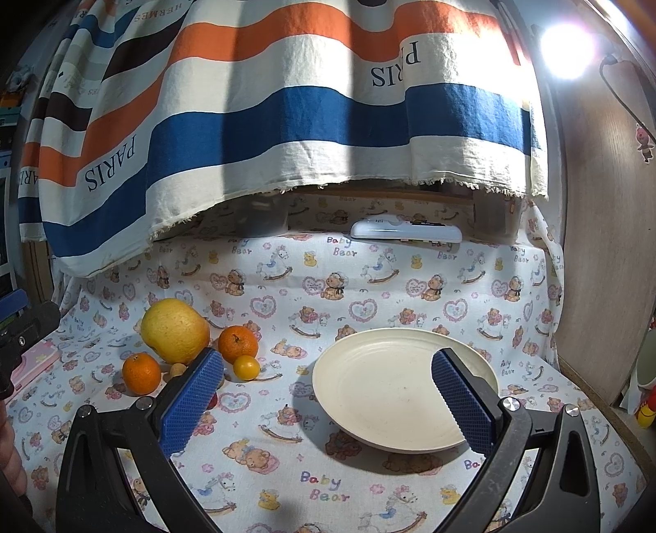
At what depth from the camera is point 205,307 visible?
0.34m

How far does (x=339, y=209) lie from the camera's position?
0.41 metres

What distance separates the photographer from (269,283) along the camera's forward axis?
32.0cm

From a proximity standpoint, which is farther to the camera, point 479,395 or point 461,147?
point 461,147

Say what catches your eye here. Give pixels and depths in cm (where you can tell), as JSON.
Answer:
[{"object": "wooden panel", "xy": [603, 246]}, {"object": "empty cream plate", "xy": [404, 383], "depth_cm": 24.6}, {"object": "pomelo", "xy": [175, 331], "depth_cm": 23.6}]

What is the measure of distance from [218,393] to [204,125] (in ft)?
0.94

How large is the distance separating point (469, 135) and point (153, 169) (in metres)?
0.32

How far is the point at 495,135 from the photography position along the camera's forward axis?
7.66 inches

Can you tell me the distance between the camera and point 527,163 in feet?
0.68

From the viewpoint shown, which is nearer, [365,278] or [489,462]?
[489,462]

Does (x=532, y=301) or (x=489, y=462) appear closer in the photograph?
(x=489, y=462)

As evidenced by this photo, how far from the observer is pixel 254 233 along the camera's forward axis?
32.2 centimetres

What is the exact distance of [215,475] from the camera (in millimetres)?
136

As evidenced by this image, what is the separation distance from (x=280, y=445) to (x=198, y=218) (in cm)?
39.8

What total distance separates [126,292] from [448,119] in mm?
539

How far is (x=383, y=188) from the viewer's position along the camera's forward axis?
431 mm

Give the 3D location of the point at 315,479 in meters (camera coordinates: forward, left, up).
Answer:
(0.144, 0.010, -0.153)

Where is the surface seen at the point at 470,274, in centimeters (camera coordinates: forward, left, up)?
(30.3, -19.3, 0.4)
